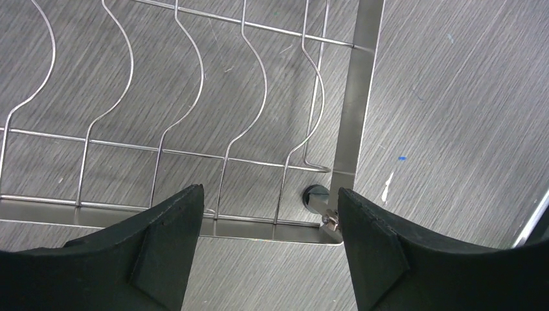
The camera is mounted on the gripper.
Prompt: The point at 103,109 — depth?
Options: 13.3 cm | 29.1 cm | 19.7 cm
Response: 19.7 cm

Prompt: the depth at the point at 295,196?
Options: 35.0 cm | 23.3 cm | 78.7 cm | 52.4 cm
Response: 23.3 cm

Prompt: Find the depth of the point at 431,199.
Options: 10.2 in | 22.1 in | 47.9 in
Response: 10.2 in

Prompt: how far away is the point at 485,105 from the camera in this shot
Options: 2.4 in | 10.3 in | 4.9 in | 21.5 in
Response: 10.3 in

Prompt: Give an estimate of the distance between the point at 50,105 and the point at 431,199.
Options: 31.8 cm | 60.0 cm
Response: 31.8 cm

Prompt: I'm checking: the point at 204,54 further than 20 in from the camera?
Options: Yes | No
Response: No

